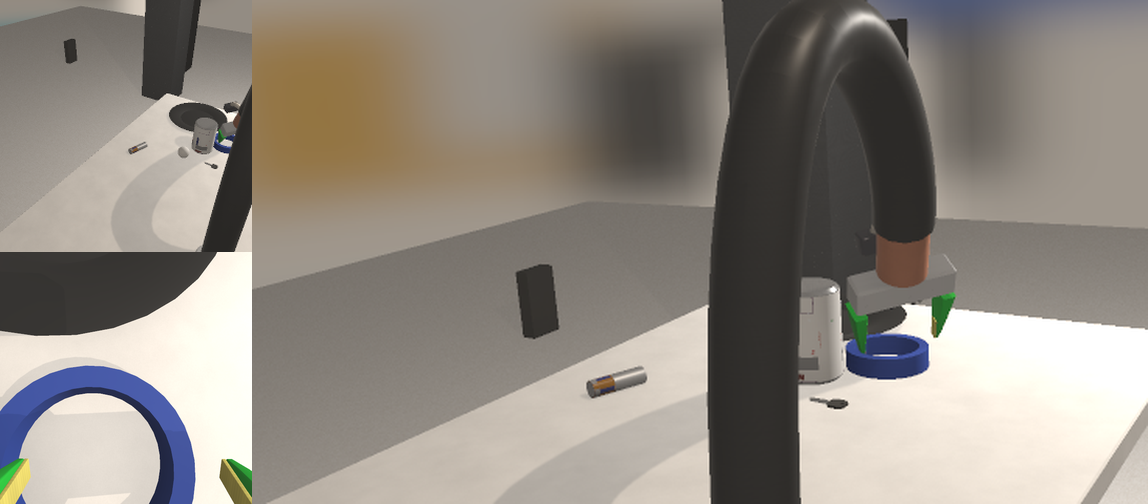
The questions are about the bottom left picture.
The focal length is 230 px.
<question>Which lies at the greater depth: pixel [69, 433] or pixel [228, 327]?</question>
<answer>It would be pixel [228, 327].</answer>
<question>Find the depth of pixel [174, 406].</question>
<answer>Maybe 13.9 cm.</answer>
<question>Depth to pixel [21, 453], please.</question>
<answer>Depth: 12.4 cm.</answer>
